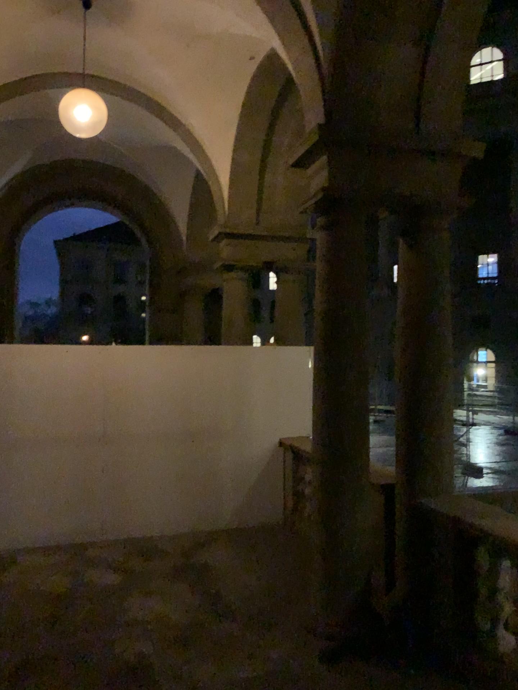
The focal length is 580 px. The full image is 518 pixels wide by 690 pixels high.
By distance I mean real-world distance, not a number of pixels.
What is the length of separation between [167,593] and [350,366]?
8.03ft

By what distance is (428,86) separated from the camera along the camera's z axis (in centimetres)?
414

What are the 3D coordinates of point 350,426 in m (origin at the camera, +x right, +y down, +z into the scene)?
(0.63, 0.60, 3.94)

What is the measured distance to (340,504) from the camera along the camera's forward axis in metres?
3.92

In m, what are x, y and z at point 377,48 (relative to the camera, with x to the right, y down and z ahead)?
(0.82, -1.99, 3.97)

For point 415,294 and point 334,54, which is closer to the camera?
point 334,54

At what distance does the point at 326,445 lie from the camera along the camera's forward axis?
13.0ft

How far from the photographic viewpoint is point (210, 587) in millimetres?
4785

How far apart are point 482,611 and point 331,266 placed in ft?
7.78

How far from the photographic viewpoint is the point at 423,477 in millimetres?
4102

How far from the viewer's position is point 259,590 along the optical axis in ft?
15.5

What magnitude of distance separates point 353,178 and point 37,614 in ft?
13.0

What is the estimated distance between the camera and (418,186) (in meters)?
4.15

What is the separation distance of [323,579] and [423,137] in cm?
321

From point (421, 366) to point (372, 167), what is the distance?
1472mm

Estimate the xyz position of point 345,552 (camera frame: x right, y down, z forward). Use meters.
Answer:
(0.59, 1.46, 3.90)

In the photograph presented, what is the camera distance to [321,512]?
13.1 ft

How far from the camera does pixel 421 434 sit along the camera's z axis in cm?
415

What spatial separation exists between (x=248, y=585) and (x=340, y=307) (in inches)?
98.8
